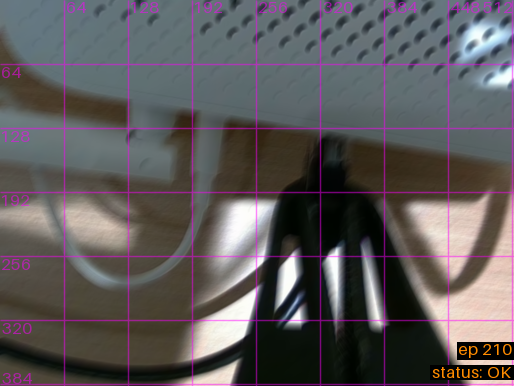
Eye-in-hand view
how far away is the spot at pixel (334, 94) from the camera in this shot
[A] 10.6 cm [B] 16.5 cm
A
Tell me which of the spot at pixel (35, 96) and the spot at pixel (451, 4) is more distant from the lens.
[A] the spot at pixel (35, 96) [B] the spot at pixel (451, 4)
A
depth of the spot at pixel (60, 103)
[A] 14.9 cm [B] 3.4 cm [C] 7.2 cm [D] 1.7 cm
A
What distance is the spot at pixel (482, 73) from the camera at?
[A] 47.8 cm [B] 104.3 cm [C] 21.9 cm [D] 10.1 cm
D
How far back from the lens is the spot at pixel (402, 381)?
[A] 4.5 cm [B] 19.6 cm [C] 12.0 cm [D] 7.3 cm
D
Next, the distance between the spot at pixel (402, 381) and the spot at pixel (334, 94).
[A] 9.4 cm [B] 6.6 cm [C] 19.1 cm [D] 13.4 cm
B
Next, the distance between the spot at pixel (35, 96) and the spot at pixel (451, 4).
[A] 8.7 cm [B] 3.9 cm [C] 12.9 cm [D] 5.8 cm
C
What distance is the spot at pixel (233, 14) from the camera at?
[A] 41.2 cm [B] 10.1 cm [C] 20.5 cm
B
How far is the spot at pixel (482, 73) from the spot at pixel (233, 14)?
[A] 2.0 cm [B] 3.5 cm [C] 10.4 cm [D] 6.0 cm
D
